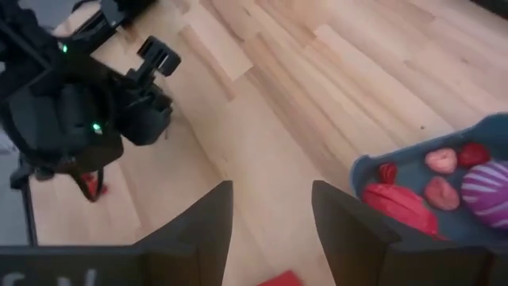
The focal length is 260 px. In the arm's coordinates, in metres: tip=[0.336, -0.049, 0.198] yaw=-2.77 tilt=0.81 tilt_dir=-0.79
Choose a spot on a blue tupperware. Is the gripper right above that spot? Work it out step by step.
Blue tupperware: at (461, 227)
Spot straight below the gripper: (332, 223)
Offset right in the picture ≈ 0.118 m
Offset up in the picture ≈ -0.007 m
Picture right, in the arm's axes = (cos(yaw), sin(yaw)) = (cos(-2.77), sin(-2.77)) = (-0.932, -0.363)
Picture up, in the arm's axes = (-sin(yaw), cos(yaw)) = (0.363, -0.932)
Move = offset right × picture right + offset up × picture up = 0.118 × (-0.932, -0.363) + (-0.007) × (0.363, -0.932) = (-0.113, -0.036) m
Target = tip + move = (0.336, -0.049) + (-0.113, -0.036) = (0.223, -0.085) m
Distance to move = √((-0.113)² + (-0.036)²) = 0.119 m
Lined up (within 0.02 m)? 0.119 ≥ 0.02, so no
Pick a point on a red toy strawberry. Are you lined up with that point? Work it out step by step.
Red toy strawberry: at (473, 155)
Spot straight below the gripper: (332, 223)
Offset right in the picture ≈ 0.140 m
Offset up in the picture ≈ 0.059 m
Picture right, in the arm's axes = (cos(yaw), sin(yaw)) = (cos(-2.77), sin(-2.77)) = (-0.932, -0.363)
Picture up, in the arm's axes = (-sin(yaw), cos(yaw)) = (0.363, -0.932)
Move = offset right × picture right + offset up × picture up = 0.140 × (-0.932, -0.363) + 0.059 × (0.363, -0.932) = (-0.109, -0.106) m
Target = tip + move = (0.336, -0.049) + (-0.109, -0.106) = (0.227, -0.155) m
Distance to move = √((-0.109)² + (-0.106)²) = 0.152 m
Lined up (within 0.02 m)? 0.152 ≥ 0.02, so no
